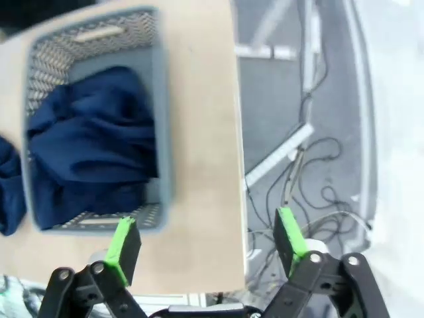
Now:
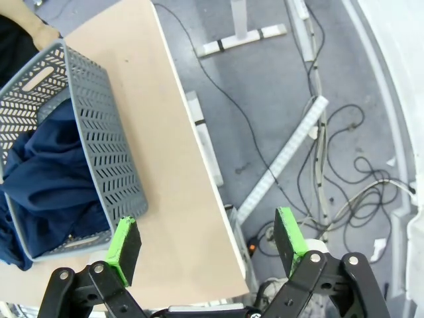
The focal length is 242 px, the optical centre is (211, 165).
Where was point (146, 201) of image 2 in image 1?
[174, 190]
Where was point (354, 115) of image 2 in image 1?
[332, 148]
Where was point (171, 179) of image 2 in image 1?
[206, 176]
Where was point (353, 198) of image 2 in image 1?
[313, 221]
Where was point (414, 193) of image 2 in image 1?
[370, 229]
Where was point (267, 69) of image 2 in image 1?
[266, 85]
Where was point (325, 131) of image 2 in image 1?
[303, 156]
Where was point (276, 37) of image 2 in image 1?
[285, 61]
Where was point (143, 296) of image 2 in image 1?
[141, 281]
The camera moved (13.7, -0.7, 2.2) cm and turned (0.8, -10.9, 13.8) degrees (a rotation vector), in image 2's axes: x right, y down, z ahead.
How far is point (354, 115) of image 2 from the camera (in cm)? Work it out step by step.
Match in image 1: (332, 148)
Lens distortion: too large to triangulate
Estimated depth ≈ 113.7 cm
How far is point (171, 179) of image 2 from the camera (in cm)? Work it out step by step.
Match in image 1: (206, 176)
Lens distortion: small
With the camera's turn undone = (206, 176) rotated by (-0.8, 10.9, -13.8) degrees = (255, 175)
Disparity in x = 255 - 171 = 84 px
Pixels from centre = 255 - 211 = 44 px
Depth = (focal length · move right - pixels from centre · move ahead) / disparity = (242 · 13.7 - 44 · 2.2) / 84 = (3315.4 - 96.8) / 84 = 3218.6 / 84 = 38.3 cm
